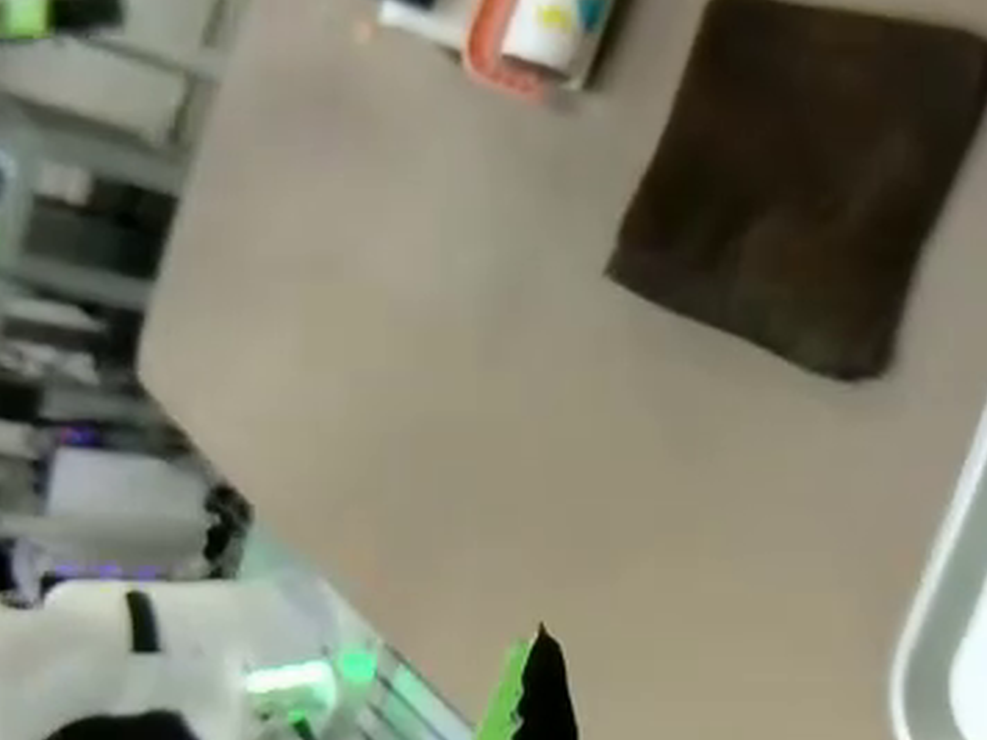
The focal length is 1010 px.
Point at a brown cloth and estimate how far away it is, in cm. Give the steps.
Position in the image: (824, 126)
Endpoints: (740, 334), (860, 15)
Span in pixels = sqrt((860 - 740)^2 + (334 - 15)^2) = 341 px
True span ≈ 15.4 cm
Distance = focal length * true span / span in pixels = 1010 * 15.4 / 341 = 45.6 cm
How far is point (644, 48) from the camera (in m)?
0.519
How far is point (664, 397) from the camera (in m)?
0.478
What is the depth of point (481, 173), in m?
0.586
